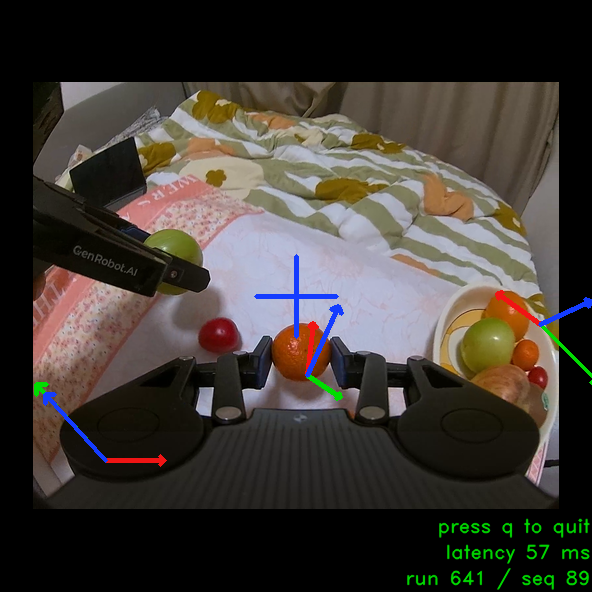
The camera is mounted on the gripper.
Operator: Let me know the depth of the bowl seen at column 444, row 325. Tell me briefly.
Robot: Its depth is about 186 millimetres.
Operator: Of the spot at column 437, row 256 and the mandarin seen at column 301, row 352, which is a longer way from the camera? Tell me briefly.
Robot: I think the spot at column 437, row 256.
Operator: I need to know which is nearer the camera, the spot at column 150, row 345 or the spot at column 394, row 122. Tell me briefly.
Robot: Going with the spot at column 150, row 345.
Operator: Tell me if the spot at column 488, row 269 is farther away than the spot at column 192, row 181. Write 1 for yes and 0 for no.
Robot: 1
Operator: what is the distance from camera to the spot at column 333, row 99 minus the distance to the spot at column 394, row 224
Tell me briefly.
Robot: Approximately 440 millimetres.
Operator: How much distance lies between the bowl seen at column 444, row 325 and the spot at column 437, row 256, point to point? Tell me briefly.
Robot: Best guess: 425 millimetres.
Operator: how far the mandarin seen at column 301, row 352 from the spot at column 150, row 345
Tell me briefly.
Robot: That's roughly 160 millimetres.
